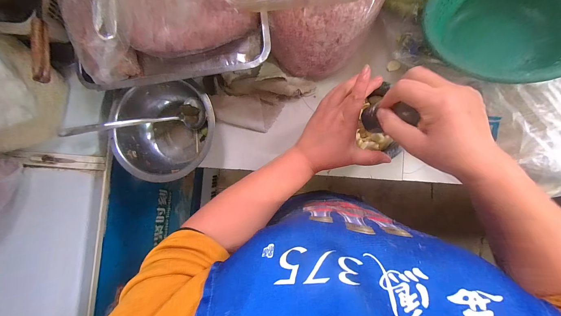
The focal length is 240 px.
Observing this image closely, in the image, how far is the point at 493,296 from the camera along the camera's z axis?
0.179m

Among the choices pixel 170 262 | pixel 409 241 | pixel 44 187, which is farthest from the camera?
pixel 44 187

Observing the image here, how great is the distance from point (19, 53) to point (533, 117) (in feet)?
3.001

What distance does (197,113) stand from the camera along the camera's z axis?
572 millimetres

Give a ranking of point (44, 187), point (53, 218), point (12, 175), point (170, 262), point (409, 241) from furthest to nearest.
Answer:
point (53, 218)
point (44, 187)
point (12, 175)
point (170, 262)
point (409, 241)

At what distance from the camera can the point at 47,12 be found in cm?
43.7

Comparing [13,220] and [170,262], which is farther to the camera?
[13,220]

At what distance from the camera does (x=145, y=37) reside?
1.422ft

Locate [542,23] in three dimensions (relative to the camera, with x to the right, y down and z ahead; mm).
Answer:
(420, -216, 389)

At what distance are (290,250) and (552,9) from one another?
55.2 cm

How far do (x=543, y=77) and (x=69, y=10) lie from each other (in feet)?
2.271

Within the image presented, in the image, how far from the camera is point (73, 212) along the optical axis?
675 millimetres

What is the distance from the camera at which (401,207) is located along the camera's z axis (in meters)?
1.388

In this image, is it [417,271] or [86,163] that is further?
[86,163]

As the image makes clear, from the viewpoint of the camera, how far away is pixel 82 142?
52.6cm

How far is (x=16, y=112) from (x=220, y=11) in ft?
1.331

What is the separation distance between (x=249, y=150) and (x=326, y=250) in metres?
0.388

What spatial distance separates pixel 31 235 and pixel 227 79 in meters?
0.628

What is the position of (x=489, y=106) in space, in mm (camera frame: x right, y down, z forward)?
(368, -90, 428)

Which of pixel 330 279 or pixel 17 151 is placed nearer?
pixel 330 279

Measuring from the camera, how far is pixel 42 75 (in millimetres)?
358

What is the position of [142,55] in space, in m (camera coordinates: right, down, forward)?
(-0.284, -0.210, 0.499)

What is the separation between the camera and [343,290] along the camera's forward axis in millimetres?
173
